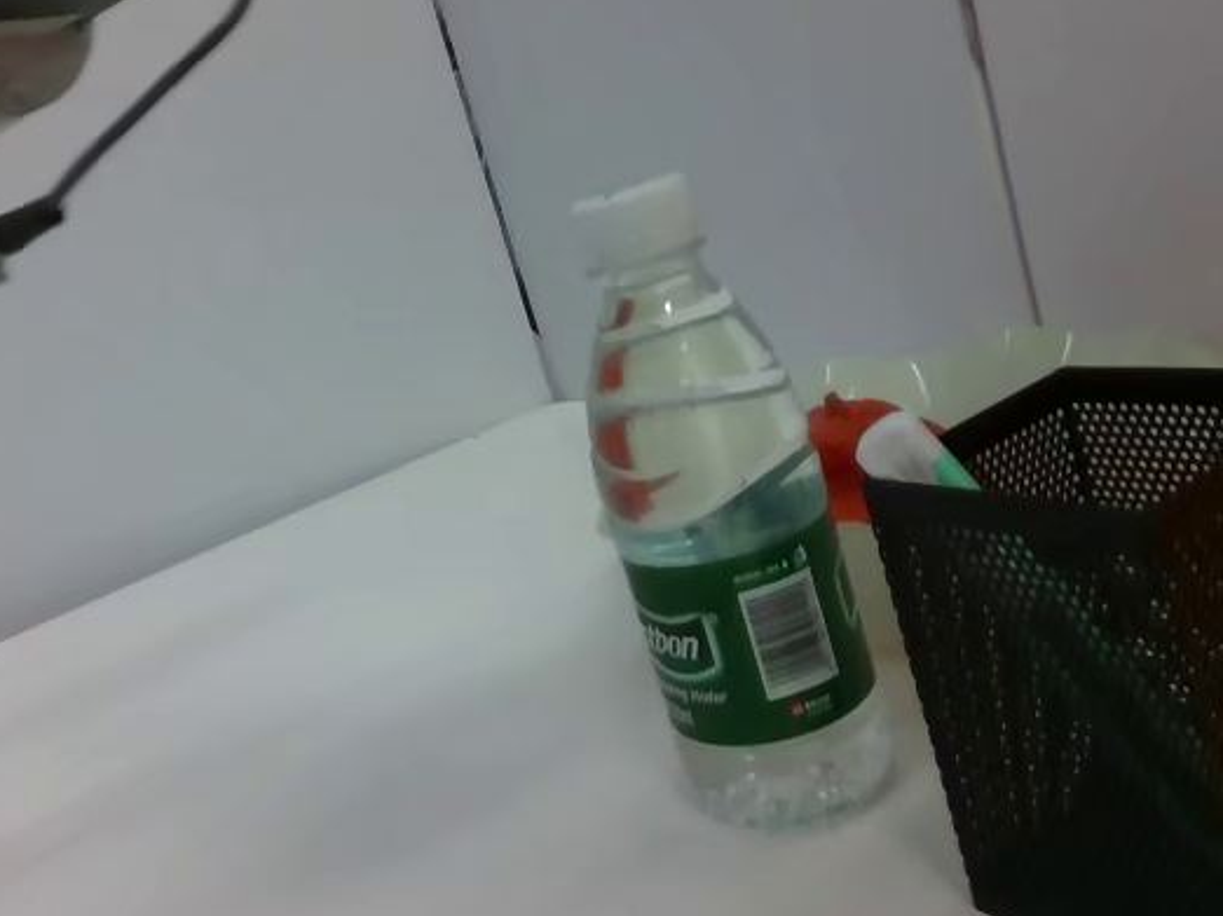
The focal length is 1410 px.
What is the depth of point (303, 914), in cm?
42.5
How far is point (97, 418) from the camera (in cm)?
84.4
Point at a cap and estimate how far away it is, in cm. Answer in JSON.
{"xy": [643, 223], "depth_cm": 36.2}
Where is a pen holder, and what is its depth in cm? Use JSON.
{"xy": [1060, 591], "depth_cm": 27.6}
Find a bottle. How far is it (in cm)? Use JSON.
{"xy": [704, 458], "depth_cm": 36.5}
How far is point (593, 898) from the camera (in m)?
0.388
